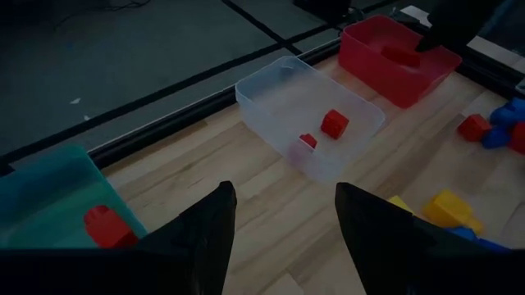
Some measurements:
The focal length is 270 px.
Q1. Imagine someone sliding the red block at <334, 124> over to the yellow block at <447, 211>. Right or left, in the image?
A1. Right

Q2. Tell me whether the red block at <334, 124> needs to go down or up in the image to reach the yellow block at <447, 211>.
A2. Down

